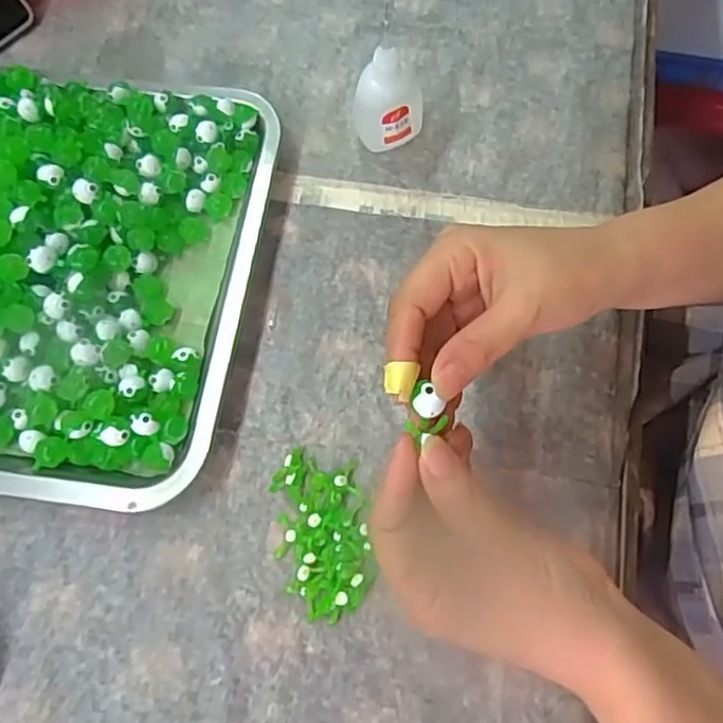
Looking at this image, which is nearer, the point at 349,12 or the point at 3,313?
the point at 3,313

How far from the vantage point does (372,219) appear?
406 mm

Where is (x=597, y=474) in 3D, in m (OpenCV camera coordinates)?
(0.127, 0.058, 0.356)

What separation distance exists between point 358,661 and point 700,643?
0.200 m

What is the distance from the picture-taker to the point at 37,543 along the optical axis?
0.372 metres

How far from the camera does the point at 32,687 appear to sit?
354 millimetres

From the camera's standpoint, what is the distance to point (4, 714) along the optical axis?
35.2 cm

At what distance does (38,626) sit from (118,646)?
0.042 m

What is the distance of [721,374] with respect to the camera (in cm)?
42.5

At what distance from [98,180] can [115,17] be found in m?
0.167

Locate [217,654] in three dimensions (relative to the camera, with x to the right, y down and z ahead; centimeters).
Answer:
(-6.9, 14.0, 35.2)

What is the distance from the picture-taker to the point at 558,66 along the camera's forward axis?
16.55 inches

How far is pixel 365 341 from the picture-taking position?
38.5cm

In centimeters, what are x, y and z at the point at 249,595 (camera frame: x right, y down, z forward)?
(-5.5, 11.5, 35.7)

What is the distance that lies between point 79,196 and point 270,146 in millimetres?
117

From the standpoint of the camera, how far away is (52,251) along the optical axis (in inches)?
14.67

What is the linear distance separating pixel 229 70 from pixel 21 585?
33.6cm

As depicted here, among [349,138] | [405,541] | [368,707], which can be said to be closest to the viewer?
[405,541]

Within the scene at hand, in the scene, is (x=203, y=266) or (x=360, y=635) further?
(x=203, y=266)

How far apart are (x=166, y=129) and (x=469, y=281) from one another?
0.235 m

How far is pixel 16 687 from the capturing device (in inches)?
13.95

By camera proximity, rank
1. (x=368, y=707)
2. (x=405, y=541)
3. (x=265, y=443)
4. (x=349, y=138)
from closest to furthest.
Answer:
(x=405, y=541), (x=368, y=707), (x=265, y=443), (x=349, y=138)
